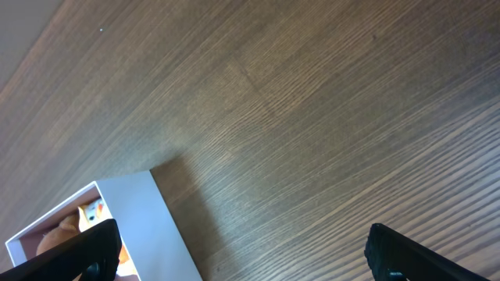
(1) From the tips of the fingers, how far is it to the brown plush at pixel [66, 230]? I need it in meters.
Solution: 0.363
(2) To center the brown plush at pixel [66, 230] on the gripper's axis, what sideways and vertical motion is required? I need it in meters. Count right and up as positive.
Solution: [-0.250, -0.186]
